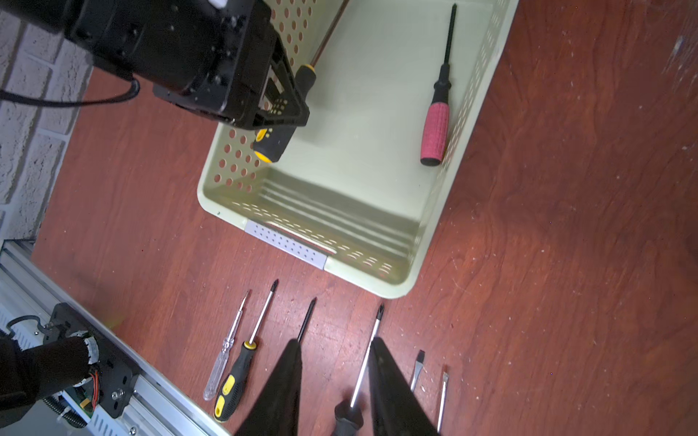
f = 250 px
Query: Should the gripper move down or up in the image if it needs to close in on the red-handled screwdriver at pixel (434, 132)?
Result: up
Query: With respect to the red-handled screwdriver at pixel (434, 132), is the black-and-yellow screwdriver at pixel (273, 145) on the right or the left as seen in the photo?
Result: left
